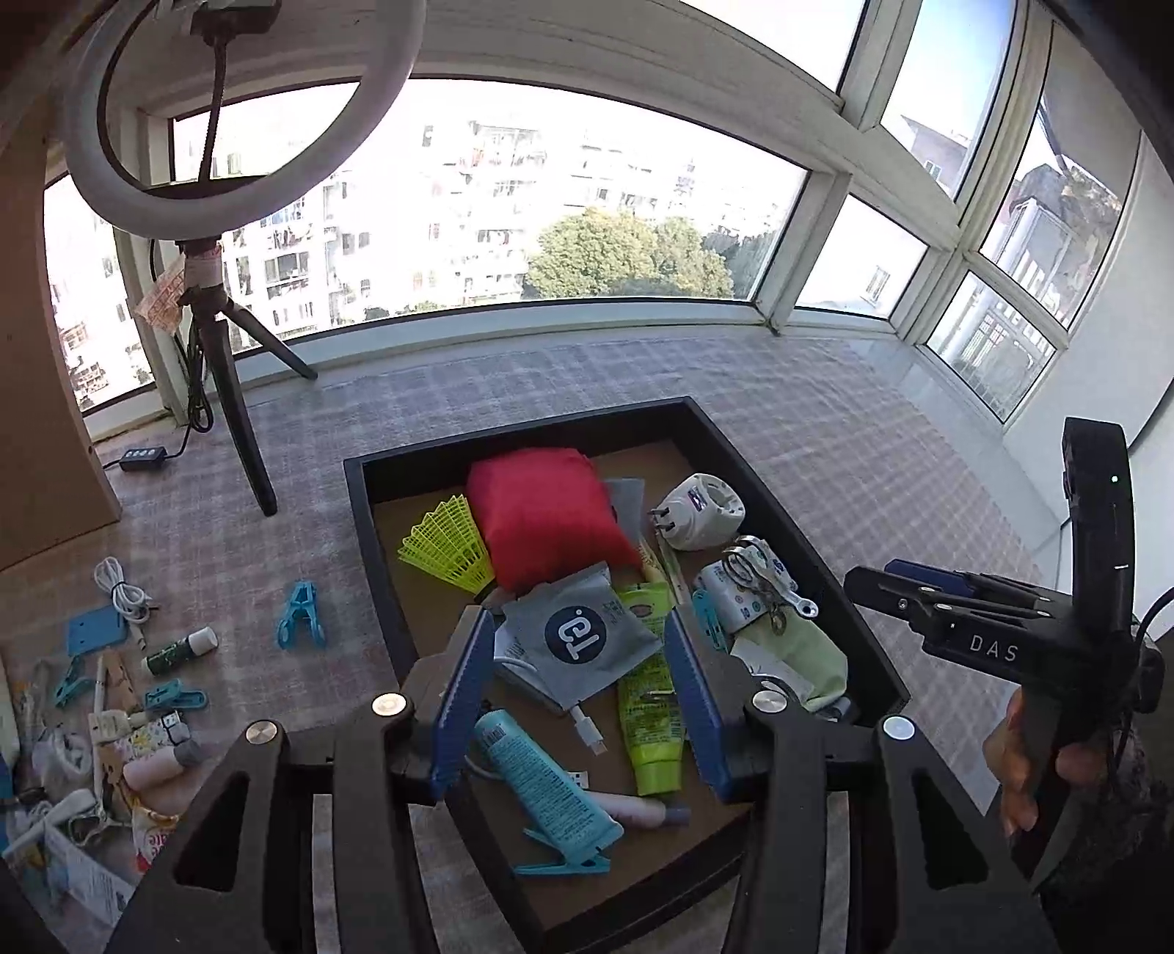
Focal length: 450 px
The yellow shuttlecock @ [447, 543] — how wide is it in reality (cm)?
5.2 centimetres

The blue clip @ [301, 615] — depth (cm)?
25.5 centimetres

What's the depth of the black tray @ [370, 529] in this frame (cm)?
26.7 centimetres

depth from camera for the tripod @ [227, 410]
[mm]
261 millimetres

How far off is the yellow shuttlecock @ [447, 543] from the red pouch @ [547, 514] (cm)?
6.9 centimetres

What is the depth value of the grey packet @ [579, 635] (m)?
0.268 metres

